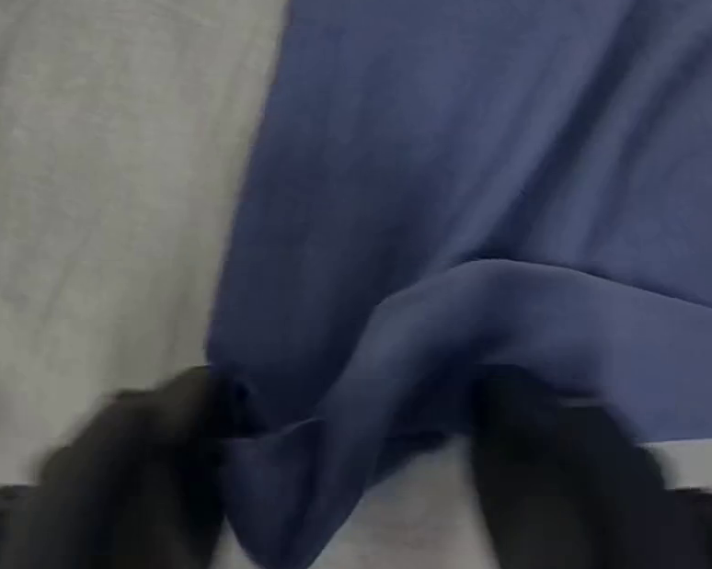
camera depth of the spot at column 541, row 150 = 0.157 m
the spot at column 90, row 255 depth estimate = 0.134 m
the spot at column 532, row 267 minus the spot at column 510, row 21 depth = -0.024 m
